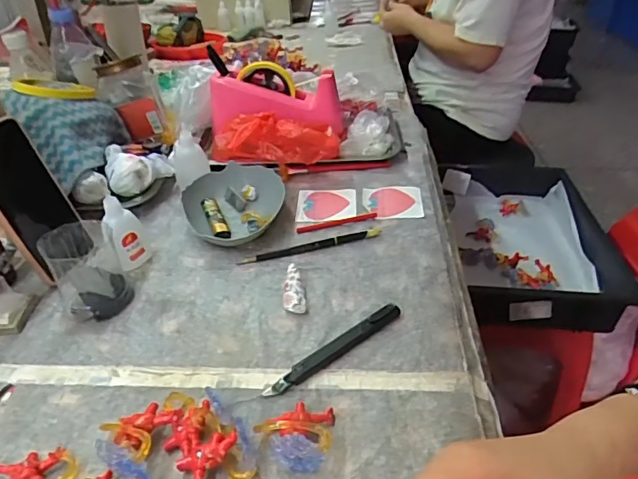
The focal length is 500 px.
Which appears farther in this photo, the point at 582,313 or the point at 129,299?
the point at 582,313

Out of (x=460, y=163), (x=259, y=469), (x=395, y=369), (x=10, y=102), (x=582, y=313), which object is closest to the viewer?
(x=259, y=469)

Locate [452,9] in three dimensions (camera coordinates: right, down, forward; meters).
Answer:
(0.284, -0.490, 1.079)

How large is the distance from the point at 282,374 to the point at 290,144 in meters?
0.344

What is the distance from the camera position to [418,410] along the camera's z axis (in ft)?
1.235

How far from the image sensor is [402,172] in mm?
679

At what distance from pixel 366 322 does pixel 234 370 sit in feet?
0.400

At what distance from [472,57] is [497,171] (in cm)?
24.8

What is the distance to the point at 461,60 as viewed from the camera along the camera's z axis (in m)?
1.141

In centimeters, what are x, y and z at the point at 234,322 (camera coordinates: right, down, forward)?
(-7.9, 7.7, 46.3)

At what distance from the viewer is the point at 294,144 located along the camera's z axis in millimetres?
661

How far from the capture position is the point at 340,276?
1.680 feet

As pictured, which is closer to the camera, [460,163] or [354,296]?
[354,296]

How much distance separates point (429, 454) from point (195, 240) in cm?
34.0

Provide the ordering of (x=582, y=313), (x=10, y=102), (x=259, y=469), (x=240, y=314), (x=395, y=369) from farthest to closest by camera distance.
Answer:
(x=582, y=313) > (x=10, y=102) > (x=240, y=314) > (x=395, y=369) > (x=259, y=469)

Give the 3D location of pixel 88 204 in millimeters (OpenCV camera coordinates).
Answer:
(-280, -42, 602)

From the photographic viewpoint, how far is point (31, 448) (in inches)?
14.23

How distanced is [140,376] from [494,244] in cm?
78.3

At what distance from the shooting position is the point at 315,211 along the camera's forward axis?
611mm

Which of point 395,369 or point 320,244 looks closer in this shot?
point 395,369

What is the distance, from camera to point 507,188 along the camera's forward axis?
43.67 inches

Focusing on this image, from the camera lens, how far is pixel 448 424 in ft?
1.196

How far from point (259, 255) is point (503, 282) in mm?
543
